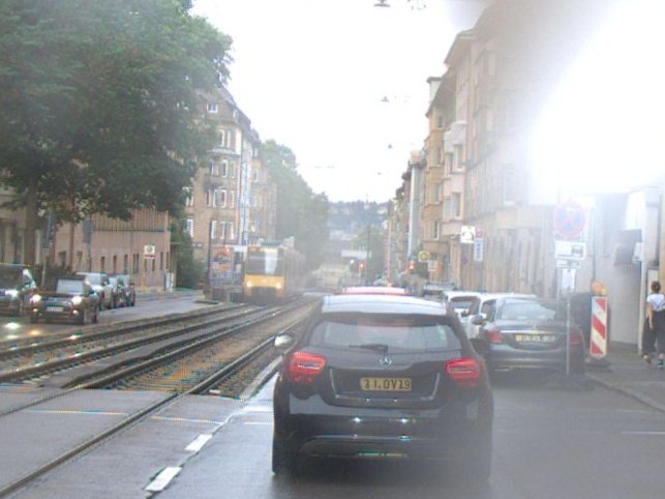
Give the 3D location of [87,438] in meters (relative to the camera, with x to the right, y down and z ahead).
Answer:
(-2.23, 1.64, 15.38)

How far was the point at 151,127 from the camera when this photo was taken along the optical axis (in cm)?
6660

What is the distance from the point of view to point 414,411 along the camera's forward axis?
12.6 m

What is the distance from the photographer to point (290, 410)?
1276cm

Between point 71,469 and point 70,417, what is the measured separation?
15.4 ft

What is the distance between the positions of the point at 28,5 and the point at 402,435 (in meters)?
33.7

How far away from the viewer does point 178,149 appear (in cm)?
6451

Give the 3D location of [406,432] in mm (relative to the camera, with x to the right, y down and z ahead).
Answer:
(567, 1311, 12585)

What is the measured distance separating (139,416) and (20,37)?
2465 cm

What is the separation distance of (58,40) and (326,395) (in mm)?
32026

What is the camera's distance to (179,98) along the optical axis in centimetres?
6420

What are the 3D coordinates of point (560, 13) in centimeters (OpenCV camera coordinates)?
(800, -789, 5846)

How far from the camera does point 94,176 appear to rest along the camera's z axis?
232ft

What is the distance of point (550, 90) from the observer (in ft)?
193

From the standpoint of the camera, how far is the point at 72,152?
211 feet

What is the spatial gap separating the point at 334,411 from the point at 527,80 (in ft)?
176

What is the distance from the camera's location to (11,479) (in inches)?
480
